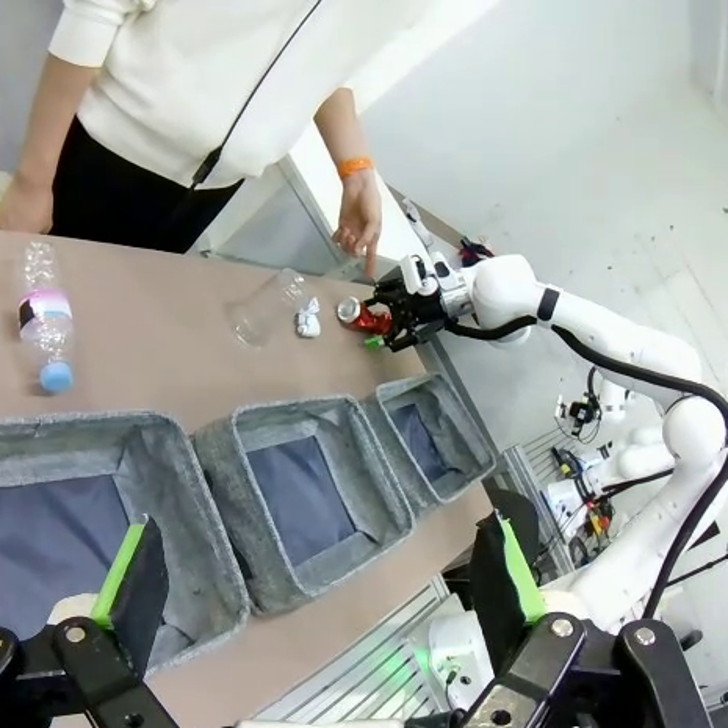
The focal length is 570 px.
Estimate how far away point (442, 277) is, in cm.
101.2
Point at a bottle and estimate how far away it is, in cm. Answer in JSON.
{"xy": [47, 317], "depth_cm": 53.4}
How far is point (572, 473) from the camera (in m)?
2.147
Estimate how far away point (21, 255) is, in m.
0.606
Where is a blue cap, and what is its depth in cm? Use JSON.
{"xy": [57, 374], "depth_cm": 52.5}
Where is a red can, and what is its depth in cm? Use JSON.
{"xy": [356, 317], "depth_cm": 108.8}
